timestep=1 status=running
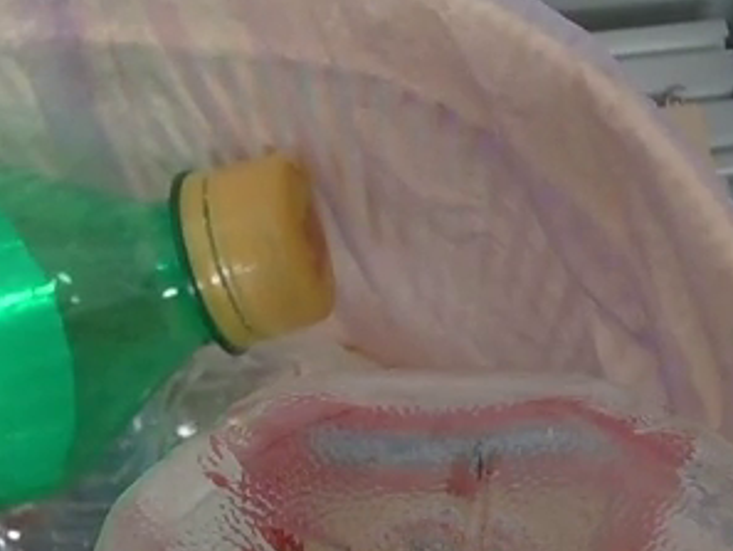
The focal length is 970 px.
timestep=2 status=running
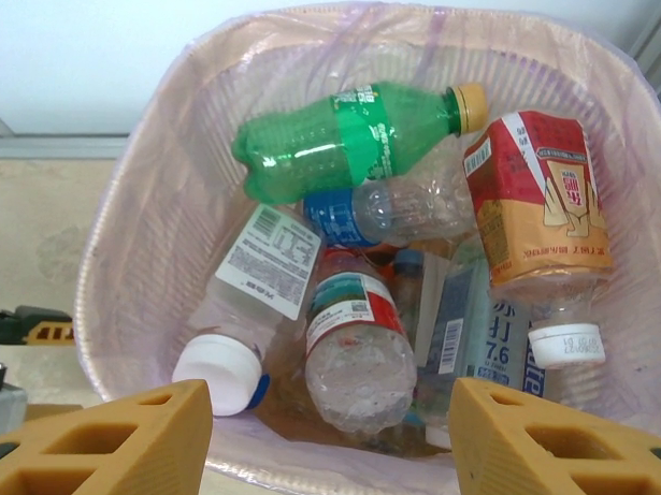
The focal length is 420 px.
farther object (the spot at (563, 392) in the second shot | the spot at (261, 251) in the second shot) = spot at (261, 251) in the second shot
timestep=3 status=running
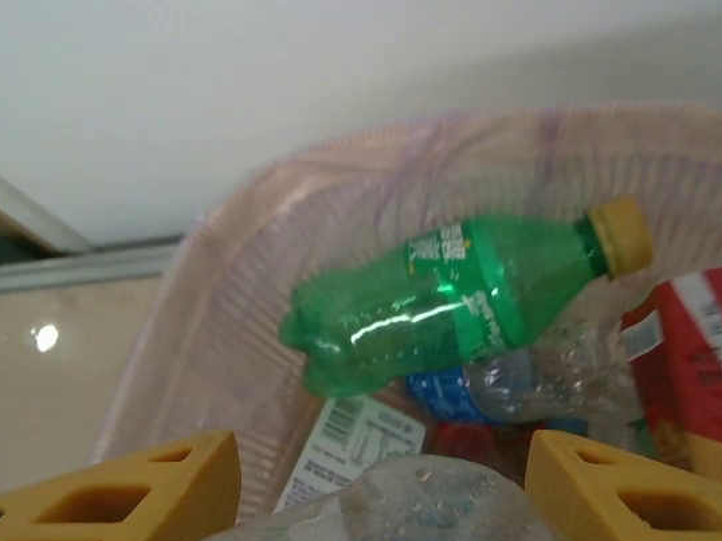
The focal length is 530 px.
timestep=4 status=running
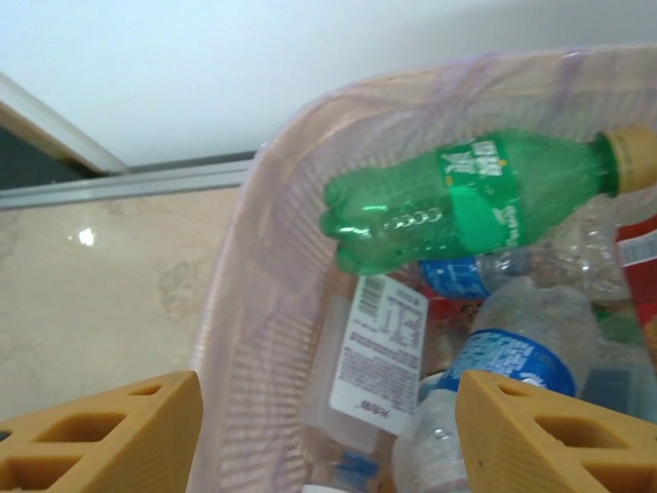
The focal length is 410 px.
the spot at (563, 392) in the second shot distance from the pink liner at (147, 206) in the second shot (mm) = 233
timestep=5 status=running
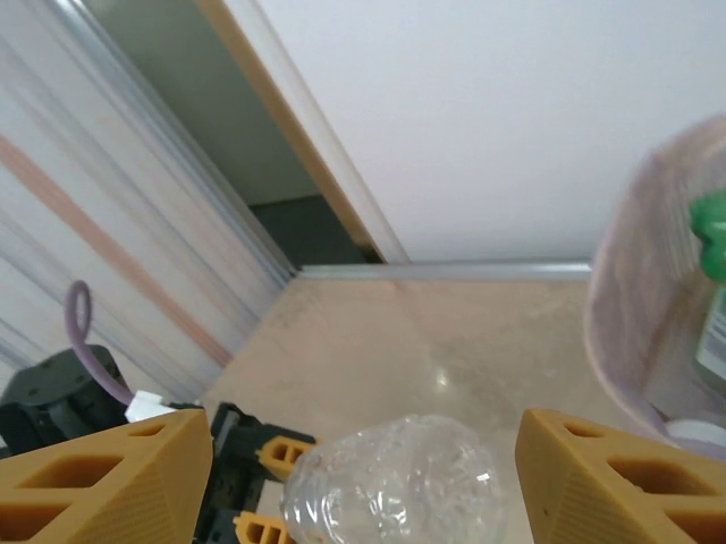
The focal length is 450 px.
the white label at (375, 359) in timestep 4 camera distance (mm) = 231
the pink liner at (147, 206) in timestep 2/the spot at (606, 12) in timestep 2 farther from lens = spot at (606, 12) in timestep 2
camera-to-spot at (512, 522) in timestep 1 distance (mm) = 70
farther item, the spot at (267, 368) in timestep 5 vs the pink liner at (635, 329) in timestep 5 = spot at (267, 368) in timestep 5
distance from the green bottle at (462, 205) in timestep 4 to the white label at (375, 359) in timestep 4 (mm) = 100
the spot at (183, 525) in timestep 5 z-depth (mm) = 83
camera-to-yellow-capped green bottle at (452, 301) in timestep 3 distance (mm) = 207
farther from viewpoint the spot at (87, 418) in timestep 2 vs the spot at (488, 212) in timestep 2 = spot at (488, 212) in timestep 2
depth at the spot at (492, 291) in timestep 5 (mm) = 694
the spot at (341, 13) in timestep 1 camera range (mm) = 131
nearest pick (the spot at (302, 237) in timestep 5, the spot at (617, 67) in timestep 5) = spot at (617, 67) in timestep 5
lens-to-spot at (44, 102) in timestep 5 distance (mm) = 739
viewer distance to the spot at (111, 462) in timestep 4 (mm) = 58
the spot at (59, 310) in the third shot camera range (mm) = 677
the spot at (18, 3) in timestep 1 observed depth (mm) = 142
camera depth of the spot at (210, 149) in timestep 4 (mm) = 697
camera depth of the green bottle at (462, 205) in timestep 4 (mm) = 192
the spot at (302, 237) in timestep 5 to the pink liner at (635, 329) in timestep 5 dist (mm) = 2815
